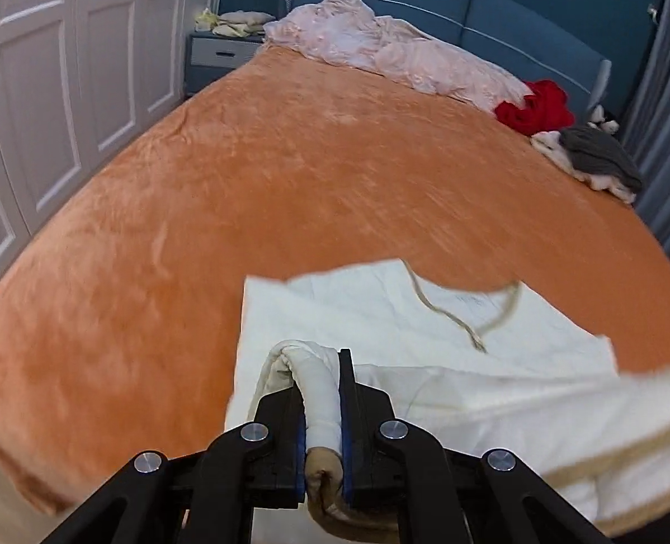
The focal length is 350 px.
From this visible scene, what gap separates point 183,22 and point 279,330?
1.87m

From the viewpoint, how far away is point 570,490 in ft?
0.68

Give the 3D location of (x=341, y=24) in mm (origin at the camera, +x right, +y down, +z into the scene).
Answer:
(34, -1073, 1222)

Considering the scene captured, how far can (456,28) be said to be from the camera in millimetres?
1425

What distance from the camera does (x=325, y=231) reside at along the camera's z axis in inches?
19.18

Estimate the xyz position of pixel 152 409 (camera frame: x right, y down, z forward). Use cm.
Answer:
(-15.9, 12.0, 25.6)

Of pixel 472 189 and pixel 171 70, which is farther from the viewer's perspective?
pixel 171 70

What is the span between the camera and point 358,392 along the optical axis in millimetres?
96

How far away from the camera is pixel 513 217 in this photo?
0.67 m

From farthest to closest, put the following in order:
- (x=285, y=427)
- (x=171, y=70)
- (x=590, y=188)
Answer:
(x=171, y=70) > (x=590, y=188) > (x=285, y=427)

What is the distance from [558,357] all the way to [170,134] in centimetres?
74.3

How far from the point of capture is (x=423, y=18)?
1410 millimetres

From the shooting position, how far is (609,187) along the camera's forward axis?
107.9 cm

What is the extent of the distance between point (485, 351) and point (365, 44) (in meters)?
1.35

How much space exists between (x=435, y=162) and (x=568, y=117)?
3.810 feet

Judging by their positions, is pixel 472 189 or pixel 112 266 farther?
pixel 472 189

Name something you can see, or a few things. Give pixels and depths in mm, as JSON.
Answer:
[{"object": "orange plush bed cover", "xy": [269, 194], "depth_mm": 515}]

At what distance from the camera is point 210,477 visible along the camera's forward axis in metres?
0.06
